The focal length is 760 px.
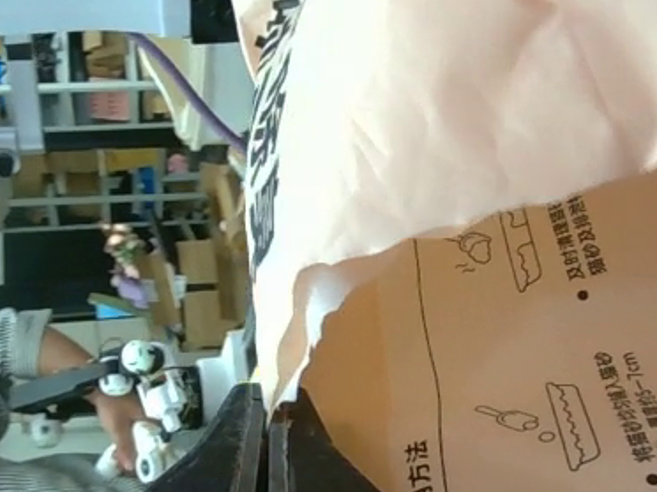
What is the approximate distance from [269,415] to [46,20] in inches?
15.31

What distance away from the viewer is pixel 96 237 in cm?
449.4

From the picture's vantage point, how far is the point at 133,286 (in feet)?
13.362

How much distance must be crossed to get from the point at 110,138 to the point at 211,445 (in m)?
4.428

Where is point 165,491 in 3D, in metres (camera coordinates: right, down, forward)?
(-0.019, 0.029, 0.087)

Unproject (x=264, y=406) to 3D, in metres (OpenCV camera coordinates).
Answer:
(-0.011, 0.026, 0.121)

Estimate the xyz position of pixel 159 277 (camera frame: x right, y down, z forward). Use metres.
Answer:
(-0.935, 0.177, 4.121)

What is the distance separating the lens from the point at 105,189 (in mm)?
4617

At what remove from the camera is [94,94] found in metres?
4.311

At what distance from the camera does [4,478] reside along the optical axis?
84.7cm

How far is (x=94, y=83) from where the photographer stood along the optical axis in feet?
13.895

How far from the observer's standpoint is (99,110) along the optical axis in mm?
4312

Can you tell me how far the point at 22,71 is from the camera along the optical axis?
2.784ft

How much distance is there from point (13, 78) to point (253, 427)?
850mm

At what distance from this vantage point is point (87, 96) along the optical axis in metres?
4.311
